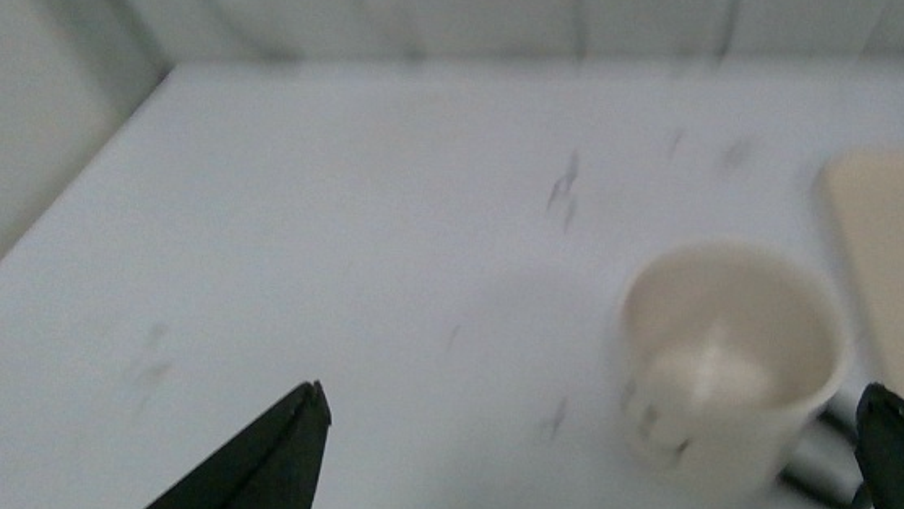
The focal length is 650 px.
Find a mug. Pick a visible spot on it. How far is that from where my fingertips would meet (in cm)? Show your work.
Where the fingertips would meet: pixel (577, 388), depth ≈ 10.2 cm
Mug: pixel (735, 343), depth ≈ 34.1 cm
Ahead = object depth − fingertip depth = 34.1 − 10.2 = 23.9 cm
Right of the fingertips ≈ 10.5 cm
Down from the fingertips ≈ 2.7 cm
Distance = √(ahead² + right² + down²) = √(23.9² + 10.5² + 2.7²) = 26.2 cm
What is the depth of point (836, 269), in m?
0.39
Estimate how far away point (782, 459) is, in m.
0.27
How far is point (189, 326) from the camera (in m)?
0.40
